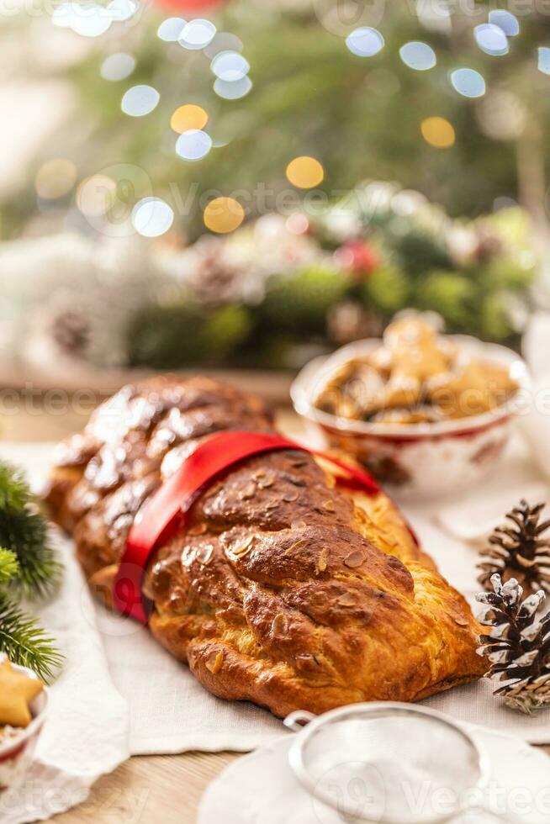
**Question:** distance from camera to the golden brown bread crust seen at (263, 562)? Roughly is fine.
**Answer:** 80 cm.

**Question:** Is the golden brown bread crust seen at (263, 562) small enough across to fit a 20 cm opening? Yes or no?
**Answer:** Yes.

